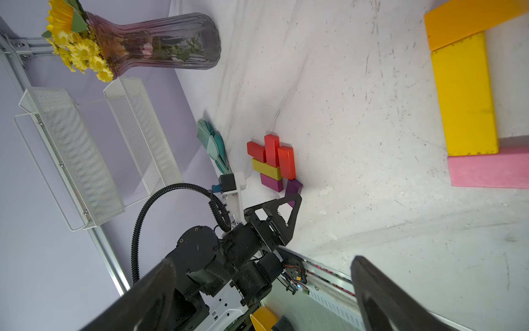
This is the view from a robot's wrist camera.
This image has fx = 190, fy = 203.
| distance from fingertips to the purple block near (269, 182) | 33.3 cm. |
| the light pink block near (469, 176) depth along approach from the fingertips | 8.4 cm. |
| the long yellow block near (460, 60) depth (from camera) | 14.9 cm. |
